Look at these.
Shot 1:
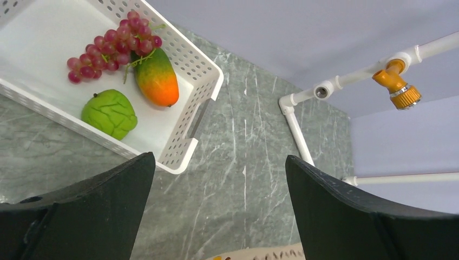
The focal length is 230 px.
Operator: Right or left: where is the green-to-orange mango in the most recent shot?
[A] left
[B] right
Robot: A
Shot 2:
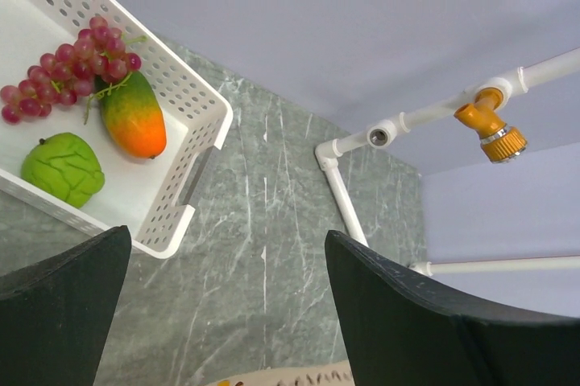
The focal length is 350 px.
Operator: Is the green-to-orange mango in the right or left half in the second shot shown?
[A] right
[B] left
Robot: B
